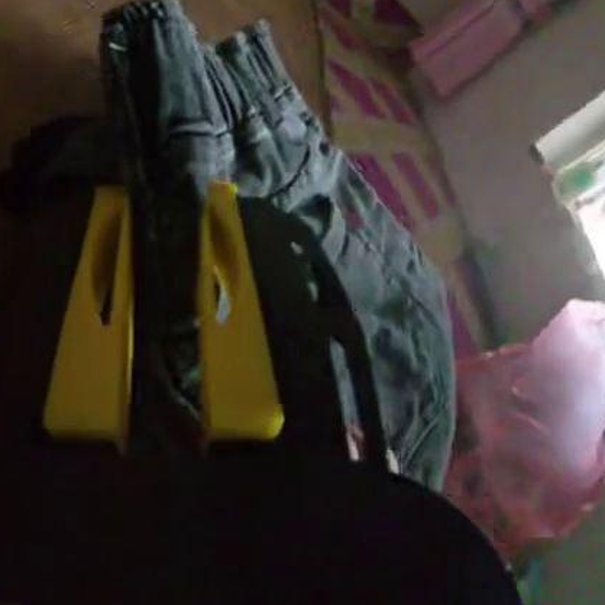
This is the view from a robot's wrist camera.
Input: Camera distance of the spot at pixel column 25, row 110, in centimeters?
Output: 28.0cm
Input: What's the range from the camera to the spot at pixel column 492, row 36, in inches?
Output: 48.7in
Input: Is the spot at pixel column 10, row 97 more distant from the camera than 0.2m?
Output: yes
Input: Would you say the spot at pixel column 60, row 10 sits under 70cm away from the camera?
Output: yes
